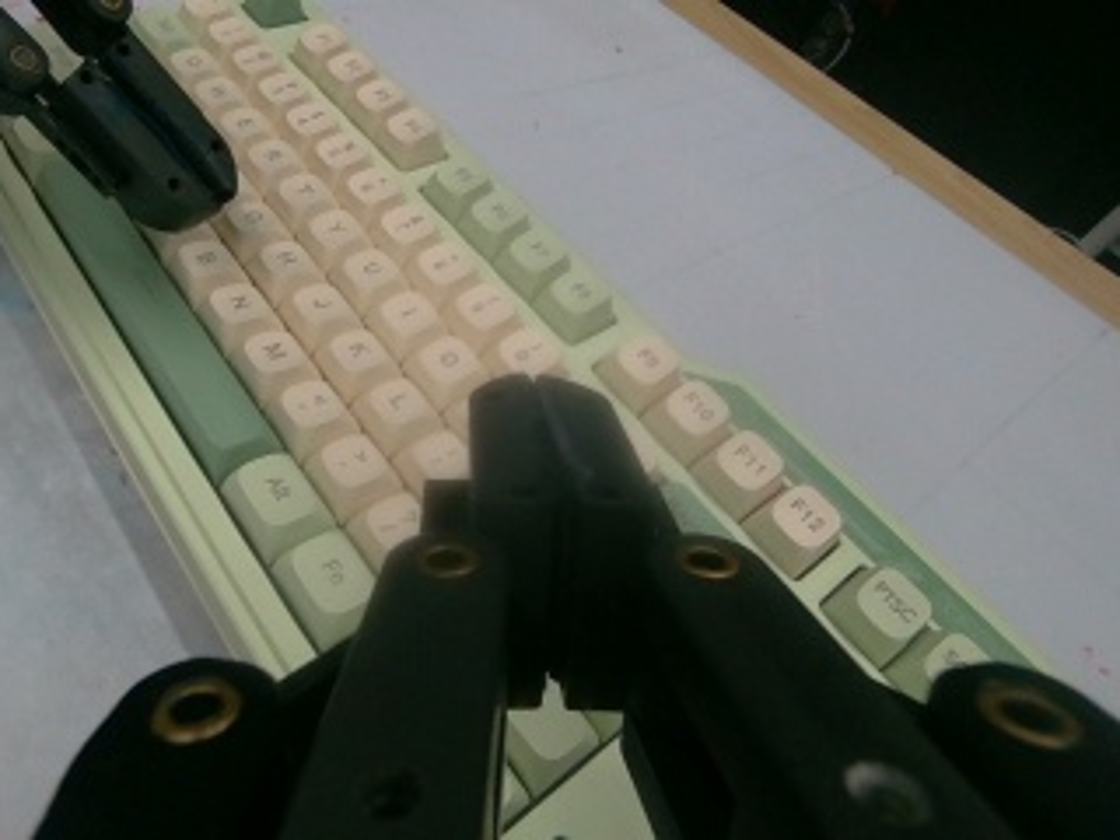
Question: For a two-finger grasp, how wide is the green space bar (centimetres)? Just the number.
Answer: 1.6

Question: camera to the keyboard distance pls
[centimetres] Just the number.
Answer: 19.5

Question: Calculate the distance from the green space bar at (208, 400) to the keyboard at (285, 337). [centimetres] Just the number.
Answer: 2.7

